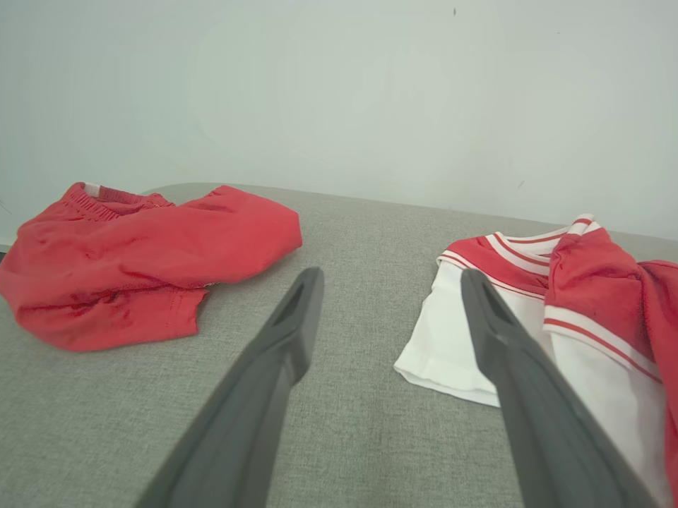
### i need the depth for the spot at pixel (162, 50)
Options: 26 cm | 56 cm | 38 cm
56 cm

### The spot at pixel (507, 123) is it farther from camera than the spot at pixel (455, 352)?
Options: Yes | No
Yes

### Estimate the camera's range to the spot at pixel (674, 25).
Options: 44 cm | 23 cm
44 cm

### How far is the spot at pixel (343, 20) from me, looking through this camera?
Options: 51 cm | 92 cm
51 cm

